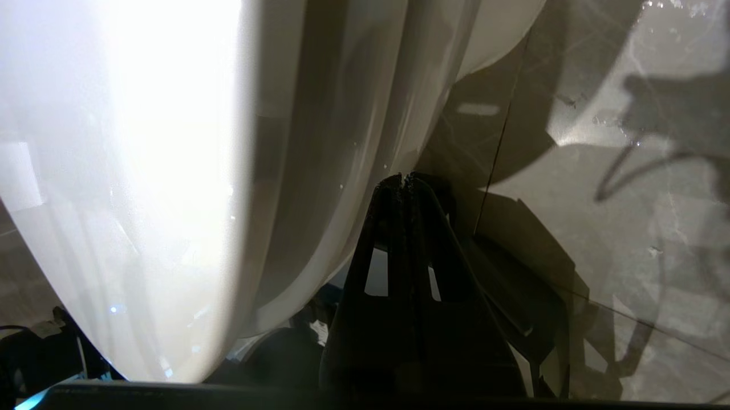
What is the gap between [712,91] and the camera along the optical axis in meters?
0.396

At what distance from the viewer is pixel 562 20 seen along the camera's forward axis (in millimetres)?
448

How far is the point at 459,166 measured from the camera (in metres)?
0.608
